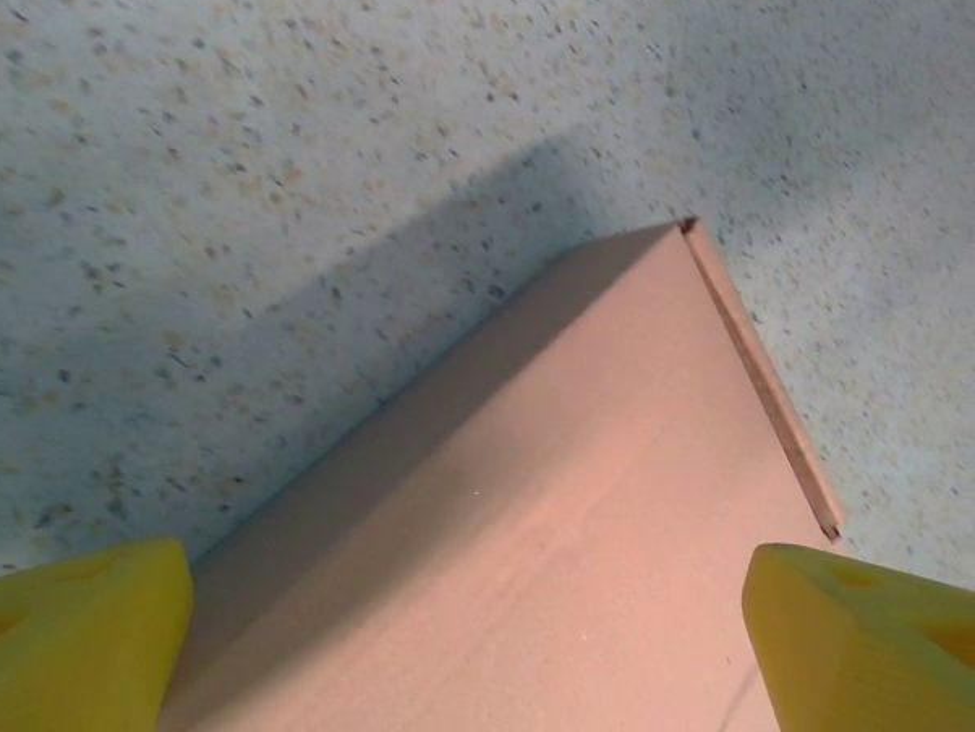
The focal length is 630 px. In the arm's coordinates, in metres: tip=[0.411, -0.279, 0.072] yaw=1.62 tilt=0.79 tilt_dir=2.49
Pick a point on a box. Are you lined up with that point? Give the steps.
Box: at (515, 554)
Spot straight below the gripper: (415, 553)
Gap right in the picture ≈ 0.022 m
Gap up in the picture ≈ -0.002 m
Picture right, in the arm's axes = (cos(yaw), sin(yaw)) = (cos(1.62), sin(1.62)) = (-0.049, 0.999)
Picture up, in the arm's axes = (-sin(yaw), cos(yaw)) = (-0.999, -0.049)
Move = gap right * picture right + gap up * picture up = 0.022 * (-0.049, 0.999) + (-0.002) * (-0.999, -0.049) = (0.001, 0.022) m
Goal = tip + move = (0.411, -0.279) + (0.001, 0.022) = (0.412, -0.257) m
Distance to move = sqrt(0.001^2 + 0.022^2) = 0.022 m
Lined up (within 0.02 m)? 0.022 >= 0.02, so no
